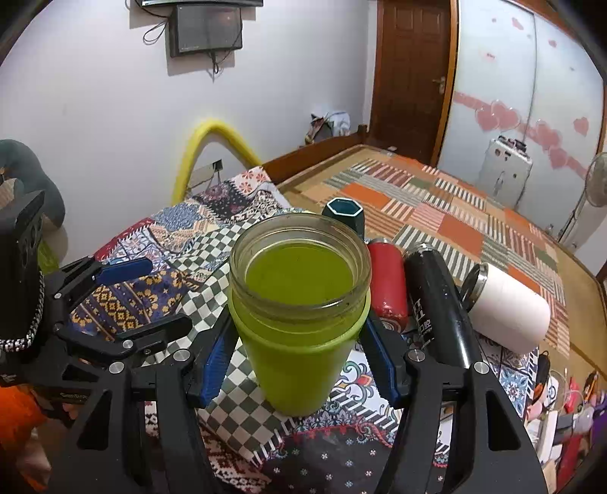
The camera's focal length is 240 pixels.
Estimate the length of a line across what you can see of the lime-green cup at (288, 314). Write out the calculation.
Physical size: about 5.4 cm
Edge pixels: (231, 314), (367, 314)
Apparent size = 367 - 231 = 136 px
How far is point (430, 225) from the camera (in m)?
0.71
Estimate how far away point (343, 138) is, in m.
1.12
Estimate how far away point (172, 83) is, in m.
0.80
